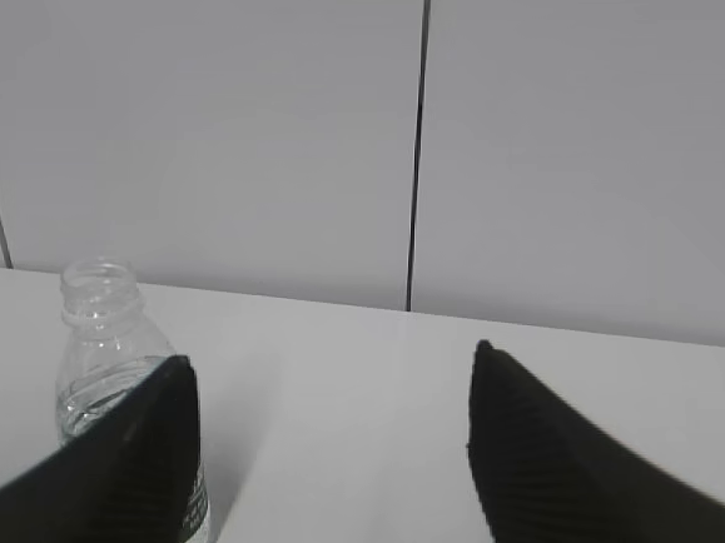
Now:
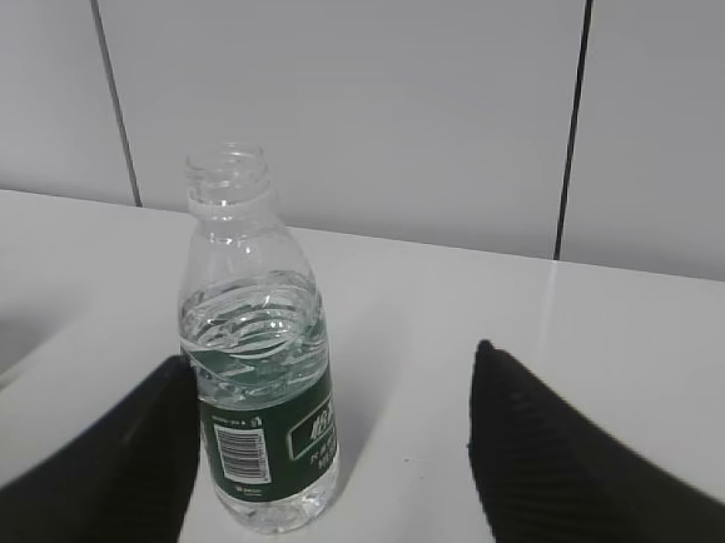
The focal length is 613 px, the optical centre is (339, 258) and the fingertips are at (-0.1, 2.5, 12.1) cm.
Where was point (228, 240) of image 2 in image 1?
[100, 344]
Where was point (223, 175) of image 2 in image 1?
[96, 293]
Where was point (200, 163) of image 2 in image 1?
[74, 281]
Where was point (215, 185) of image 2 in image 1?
[89, 301]
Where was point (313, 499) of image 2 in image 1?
out of view
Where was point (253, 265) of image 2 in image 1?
[124, 357]
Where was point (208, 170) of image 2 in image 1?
[82, 289]
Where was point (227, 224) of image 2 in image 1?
[99, 331]
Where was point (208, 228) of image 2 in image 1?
[81, 336]
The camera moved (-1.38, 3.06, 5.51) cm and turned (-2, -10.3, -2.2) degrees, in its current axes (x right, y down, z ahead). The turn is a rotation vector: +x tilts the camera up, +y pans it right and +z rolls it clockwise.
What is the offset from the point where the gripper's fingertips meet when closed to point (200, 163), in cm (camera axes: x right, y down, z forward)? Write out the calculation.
In image 1: (74, 281)
Lens distortion: small
Corrected for the turn = (74, 281) rotated by (2, 10.3, 2.2) degrees = (196, 251)
Disparity in y = 251 - 163 = 88 px
Pixels from centre = 251 - 258 = -7 px
Depth = (focal length * move down - pixels from centre * move ahead) / disparity = (613 * 3.06 - (-7) * 5.51) / 88 = (1875.78 - (-38.57)) / 88 = 1914.35 / 88 = 21.8 cm
Right of the camera = (x - centre x) * depth / focal length = (200 - 339) * 21.8 / 613 = -4.9 cm
Down from the camera = (y - centre y) * depth / focal length = (163 - 258) * 21.8 / 613 = -3.4 cm
From the fingertips = (right, down, depth) - fingertips = (-4.9, -3.4, 21.8) - (-0.1, 2.5, 12.1) = (-4.8, -5.9, 9.7) cm
Between the fingers? no
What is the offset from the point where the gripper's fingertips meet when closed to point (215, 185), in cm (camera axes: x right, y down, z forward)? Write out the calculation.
In image 1: (89, 301)
Lens distortion: small
Corrected for the turn = (89, 301) rotated by (2, 10.3, 2.2) degrees = (209, 271)
Disparity in y = 271 - 185 = 86 px
Pixels from centre = 271 - 258 = 13 px
Depth = (focal length * move down - pixels from centre * move ahead) / disparity = (613 * 3.06 - 13 * 5.51) / 86 = (1875.78 - 71.63) / 86 = 1804.15 / 86 = 21.0 cm
Right of the camera = (x - centre x) * depth / focal length = (215 - 339) * 21.0 / 613 = -4.2 cm
Down from the camera = (y - centre y) * depth / focal length = (185 - 258) * 21.0 / 613 = -2.5 cm
From the fingertips = (right, down, depth) - fingertips = (-4.2, -2.5, 21.0) - (-0.1, 2.5, 12.1) = (-4.1, -5.0, 8.9) cm
Between the fingers? no
